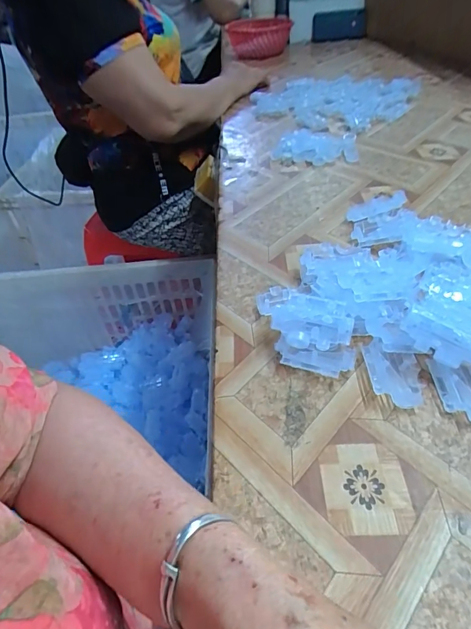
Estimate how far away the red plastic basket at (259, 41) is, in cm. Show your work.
Edges: (225, 29), (292, 24)
True size ≈ 17.9 cm
Size in the image = √((292 − 225)² + (29 − 24)²) = 67 px
Focal length ≈ 400 px
Depth = focal length × true size ÷ size in the image = 400 × 17.9 ÷ 67 = 106.9 cm
